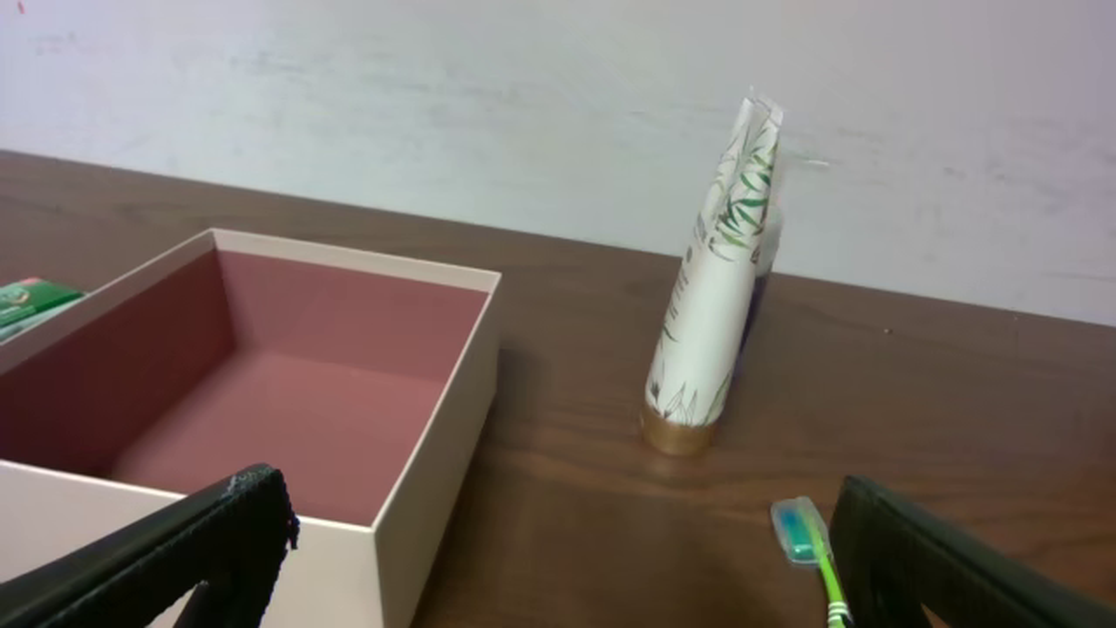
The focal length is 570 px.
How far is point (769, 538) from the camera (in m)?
0.302
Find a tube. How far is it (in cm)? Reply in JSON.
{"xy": [712, 299], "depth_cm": 29.0}
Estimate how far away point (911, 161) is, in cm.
52.9
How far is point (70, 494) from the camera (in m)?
0.185
